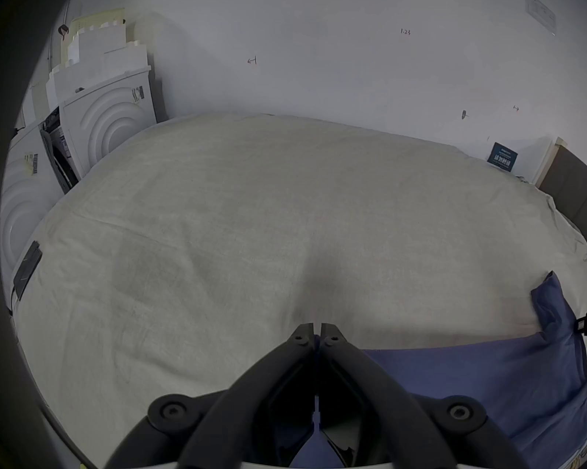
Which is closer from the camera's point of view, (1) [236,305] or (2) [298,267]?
(1) [236,305]

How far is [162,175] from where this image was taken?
448 mm

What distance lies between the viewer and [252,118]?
772 mm

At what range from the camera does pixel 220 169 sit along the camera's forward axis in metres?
0.450

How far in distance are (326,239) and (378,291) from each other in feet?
0.352

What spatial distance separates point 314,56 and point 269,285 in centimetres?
90.9

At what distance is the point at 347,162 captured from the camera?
19.01 inches

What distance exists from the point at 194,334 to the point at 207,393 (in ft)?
0.230

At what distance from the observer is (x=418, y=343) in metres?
0.195

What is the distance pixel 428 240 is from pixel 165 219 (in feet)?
1.525

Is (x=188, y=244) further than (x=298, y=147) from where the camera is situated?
No

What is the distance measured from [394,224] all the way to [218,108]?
106.3 centimetres

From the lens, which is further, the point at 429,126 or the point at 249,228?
the point at 429,126

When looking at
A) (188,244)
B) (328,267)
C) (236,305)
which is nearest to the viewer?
(236,305)

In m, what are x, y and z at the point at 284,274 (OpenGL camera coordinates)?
(-0.013, -0.052, -0.266)

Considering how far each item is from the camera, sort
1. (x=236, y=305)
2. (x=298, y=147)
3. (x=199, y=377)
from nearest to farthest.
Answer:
(x=199, y=377) < (x=236, y=305) < (x=298, y=147)

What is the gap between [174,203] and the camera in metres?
0.368

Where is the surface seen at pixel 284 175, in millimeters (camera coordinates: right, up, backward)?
(-20, 125, -429)

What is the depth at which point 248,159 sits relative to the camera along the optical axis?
1.590 feet

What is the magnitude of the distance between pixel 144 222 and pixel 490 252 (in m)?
0.667

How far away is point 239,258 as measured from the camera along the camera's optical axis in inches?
11.11

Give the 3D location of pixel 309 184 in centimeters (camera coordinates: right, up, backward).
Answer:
(3.0, 10.0, -40.6)

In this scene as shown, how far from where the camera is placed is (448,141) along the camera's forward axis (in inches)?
28.05
